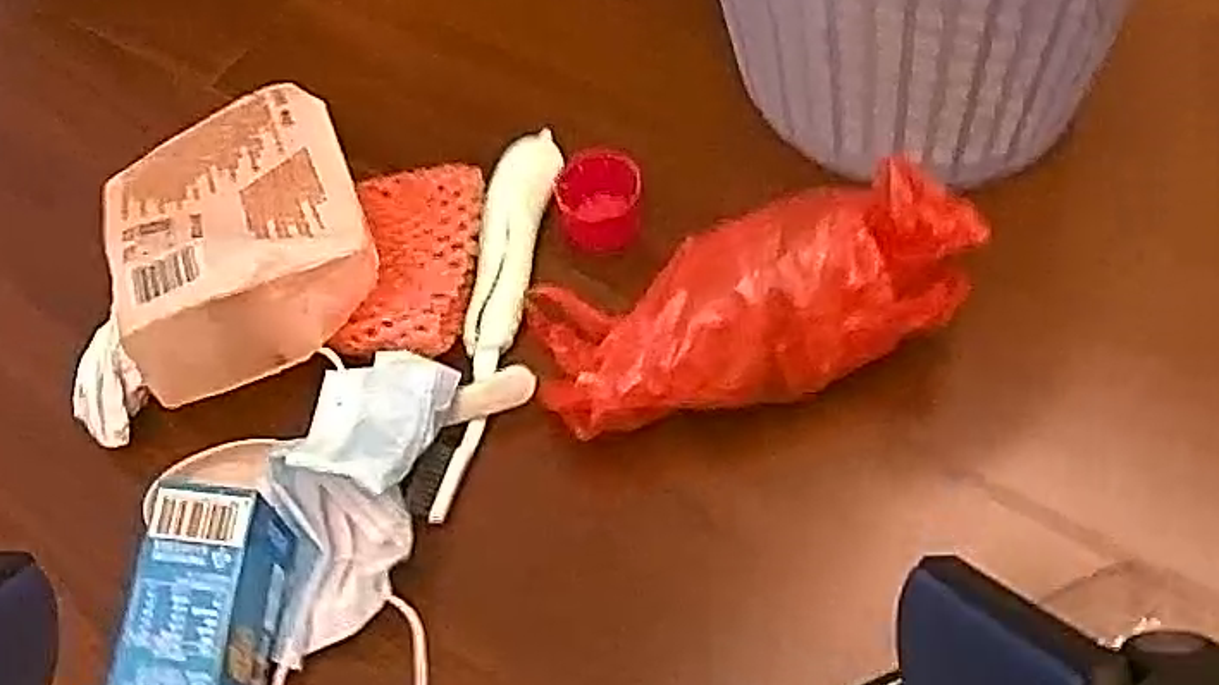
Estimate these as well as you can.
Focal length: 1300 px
**Taking x as the pixel column, increasing rightward, which object would argmin over x return: the face mask or the red cap near (598,203)? Answer in JSON.**
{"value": "the face mask"}

**If only the right half of the picture were blacked out, would the blue carton near (190,658) be mostly blacked out too? Answer in JSON.**
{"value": "no"}

**If the photo is rotated 180 degrees, on which side of the face mask does the red cap near (598,203) appear, left or right? Answer in JSON.**
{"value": "left"}

